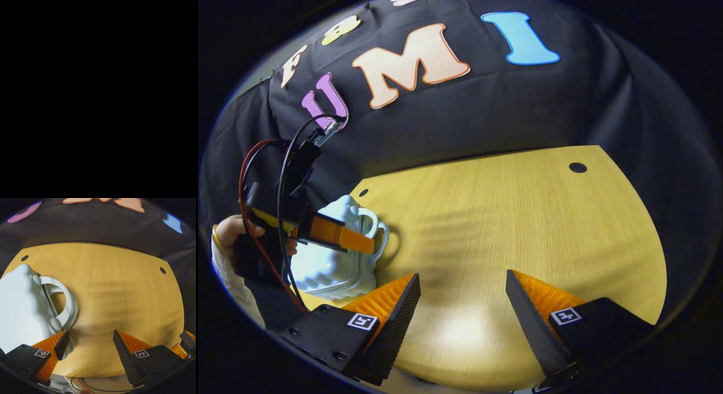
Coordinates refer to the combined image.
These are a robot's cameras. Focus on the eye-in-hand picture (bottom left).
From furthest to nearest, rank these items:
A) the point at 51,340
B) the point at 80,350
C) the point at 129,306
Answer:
the point at 129,306, the point at 80,350, the point at 51,340

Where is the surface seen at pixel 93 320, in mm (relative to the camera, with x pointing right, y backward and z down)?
(-15, -279, 94)

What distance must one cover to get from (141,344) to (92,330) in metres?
0.200

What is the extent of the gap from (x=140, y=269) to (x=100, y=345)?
43.2cm

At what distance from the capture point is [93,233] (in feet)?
1.168

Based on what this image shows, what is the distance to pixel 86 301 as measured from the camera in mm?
300

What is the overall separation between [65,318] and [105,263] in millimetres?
328

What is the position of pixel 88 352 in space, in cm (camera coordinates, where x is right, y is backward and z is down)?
(-2.9, -22.9, 21.1)

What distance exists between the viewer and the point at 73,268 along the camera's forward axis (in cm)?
34.9

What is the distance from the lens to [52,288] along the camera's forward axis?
0.785ft

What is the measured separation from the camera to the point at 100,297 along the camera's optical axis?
0.316m

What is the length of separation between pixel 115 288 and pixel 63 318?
0.234 m

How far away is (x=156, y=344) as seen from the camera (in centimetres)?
25.2

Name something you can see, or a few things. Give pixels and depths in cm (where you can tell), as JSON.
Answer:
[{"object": "pale yellow wooden tabletop", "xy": [125, 301], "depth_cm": 32.4}, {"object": "small white scalloped plastic suitcase", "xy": [18, 306]}]

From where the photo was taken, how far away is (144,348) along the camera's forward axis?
0.258ft

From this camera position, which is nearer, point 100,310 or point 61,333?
point 61,333

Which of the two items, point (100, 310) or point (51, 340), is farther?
point (100, 310)

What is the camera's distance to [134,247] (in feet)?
1.183
